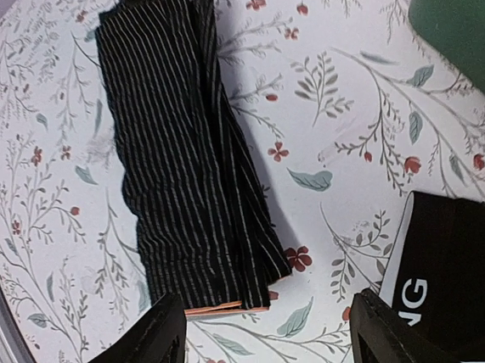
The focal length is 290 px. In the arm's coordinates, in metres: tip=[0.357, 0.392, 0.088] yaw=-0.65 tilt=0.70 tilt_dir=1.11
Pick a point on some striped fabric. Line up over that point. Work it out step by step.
Striped fabric: pixel (210, 248)
Spot straight below the gripper: (284, 277)
Gap right in the picture ≈ -0.041 m
Gap up in the picture ≈ 0.017 m
Picture right, in the arm's axes = (cos(yaw), sin(yaw)) = (cos(-0.65), sin(-0.65)) = (0.796, -0.605)
Picture up, in the arm's axes = (-sin(yaw), cos(yaw)) = (0.605, 0.796)
Move = gap right × picture right + gap up × picture up = -0.041 × (0.796, -0.605) + 0.017 × (0.605, 0.796) = (-0.022, 0.038) m
New position = tip + move = (0.357, 0.392) + (-0.022, 0.038) = (0.335, 0.430) m
Distance to move = √((-0.022)² + 0.038²) = 0.044 m
Lined up before moving (within 0.02 m)? 0.044 ≥ 0.02, so no
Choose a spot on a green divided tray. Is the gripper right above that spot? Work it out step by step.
Green divided tray: pixel (482, 33)
Spot straight below the gripper: (284, 277)
Gap right in the picture ≈ 0.128 m
Gap up in the picture ≈ 0.129 m
Picture right, in the arm's axes = (cos(yaw), sin(yaw)) = (cos(-0.65), sin(-0.65)) = (0.796, -0.605)
Picture up, in the arm's axes = (-sin(yaw), cos(yaw)) = (0.605, 0.796)
Move = gap right × picture right + gap up × picture up = 0.128 × (0.796, -0.605) + 0.129 × (0.605, 0.796) = (0.180, 0.025) m
New position = tip + move = (0.357, 0.392) + (0.180, 0.025) = (0.537, 0.417) m
Distance to move = √(0.180² + 0.025²) = 0.182 m
Lined up (within 0.02 m)? 0.182 ≥ 0.02, so no
